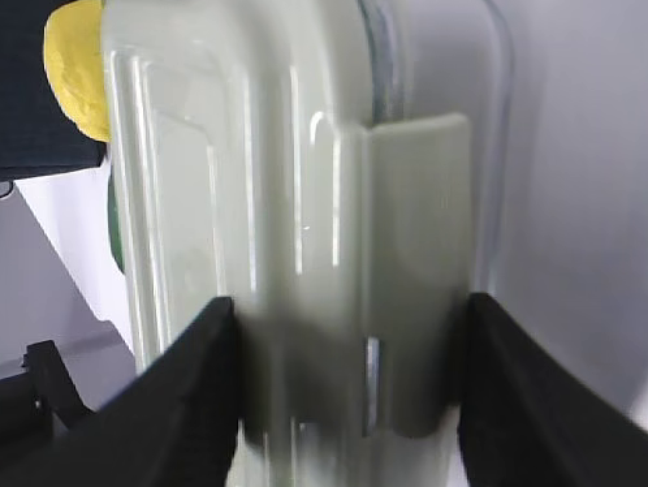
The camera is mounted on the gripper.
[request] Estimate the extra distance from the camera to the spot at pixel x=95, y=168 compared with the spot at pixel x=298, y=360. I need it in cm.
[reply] 32.9 centimetres.
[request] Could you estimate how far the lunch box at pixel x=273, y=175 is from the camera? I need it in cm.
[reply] 9.8 centimetres.
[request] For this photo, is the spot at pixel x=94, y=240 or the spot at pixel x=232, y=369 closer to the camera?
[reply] The spot at pixel x=232, y=369.
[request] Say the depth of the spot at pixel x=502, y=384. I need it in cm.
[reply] 9.1 centimetres.
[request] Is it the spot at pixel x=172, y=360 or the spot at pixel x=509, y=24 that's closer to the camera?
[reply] The spot at pixel x=172, y=360.
